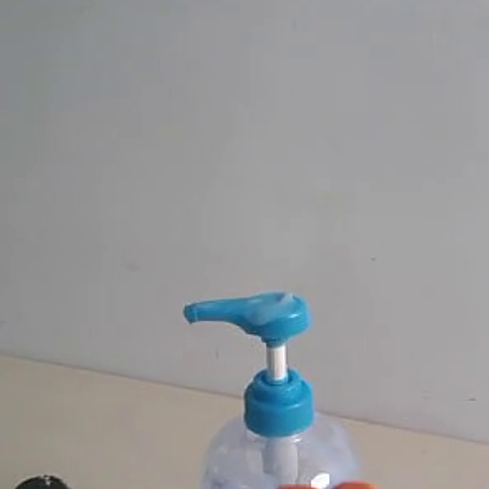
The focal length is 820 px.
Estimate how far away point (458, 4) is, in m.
0.576
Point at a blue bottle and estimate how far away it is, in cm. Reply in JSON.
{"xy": [280, 443], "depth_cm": 41.5}
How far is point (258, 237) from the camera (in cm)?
72.6
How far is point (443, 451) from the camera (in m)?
0.737
